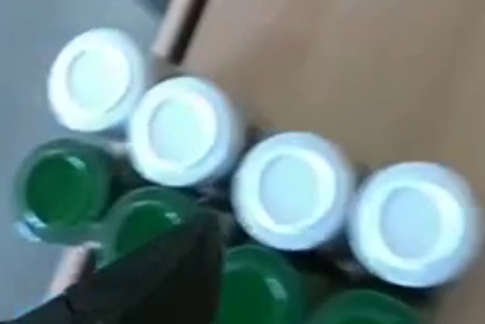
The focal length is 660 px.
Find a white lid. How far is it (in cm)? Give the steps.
Pixel: (418, 217)
Opposite edges: (349, 225), (481, 225)
Size in pixels = 481 - 349 = 132 px
True size ≈ 4.7 cm
Distance from the camera = focal length · true size / size in pixels = 660 · 4.7 / 132 = 23.5 cm
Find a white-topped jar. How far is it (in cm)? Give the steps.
Pixel: (188, 129)
Opposite edges: (129, 131), (245, 131)
Size in pixels = 245 - 129 = 116 px
True size ≈ 4.7 cm
Distance from the camera = focal length · true size / size in pixels = 660 · 4.7 / 116 = 26.7 cm
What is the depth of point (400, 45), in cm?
35.9
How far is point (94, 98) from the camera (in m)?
0.272
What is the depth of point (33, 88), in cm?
137.9
